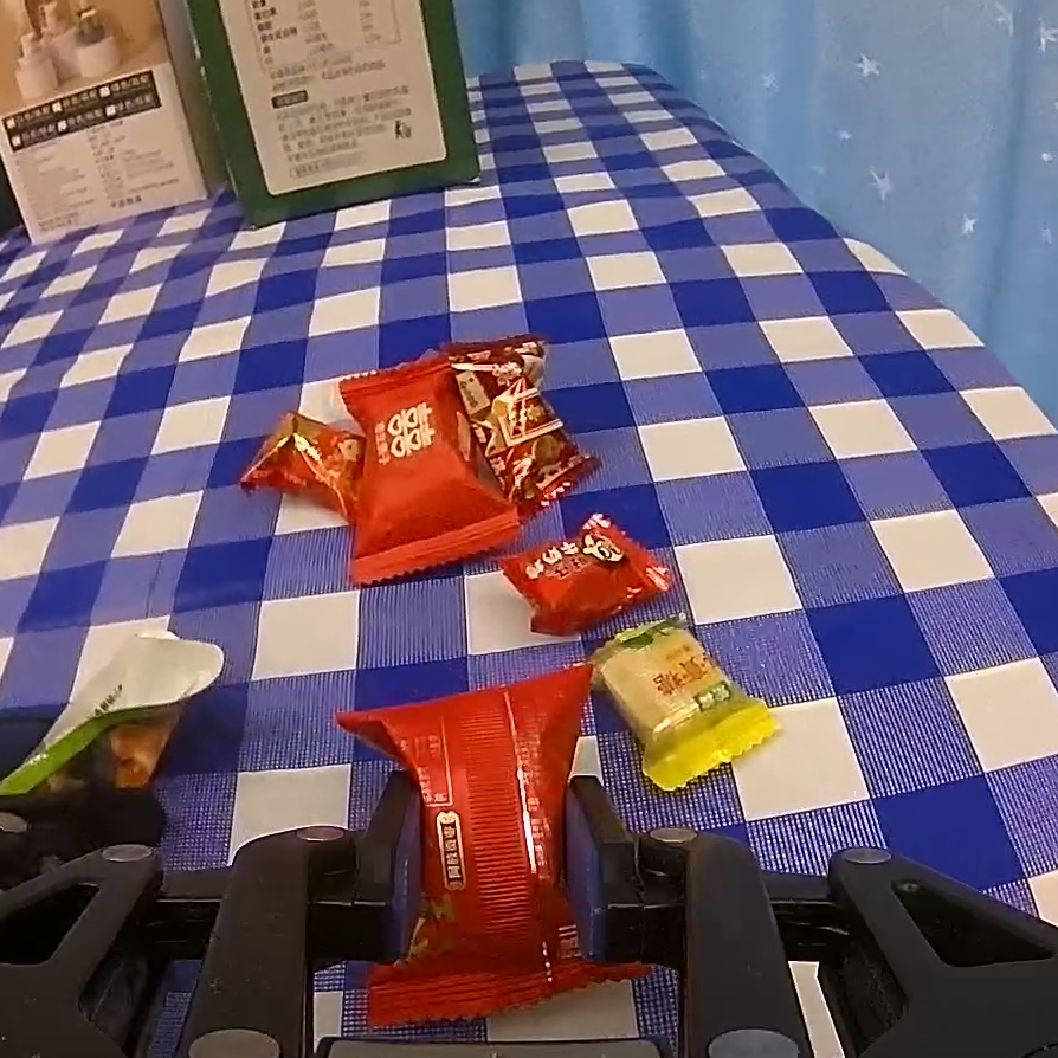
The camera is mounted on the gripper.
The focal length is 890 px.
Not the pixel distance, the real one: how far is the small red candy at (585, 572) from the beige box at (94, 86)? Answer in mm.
454mm
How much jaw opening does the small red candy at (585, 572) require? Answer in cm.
2cm
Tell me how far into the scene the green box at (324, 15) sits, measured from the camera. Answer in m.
0.36m
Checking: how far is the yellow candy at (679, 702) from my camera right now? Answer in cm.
19cm
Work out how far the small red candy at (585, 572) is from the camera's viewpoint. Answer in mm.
209mm
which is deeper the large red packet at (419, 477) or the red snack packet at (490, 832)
The large red packet
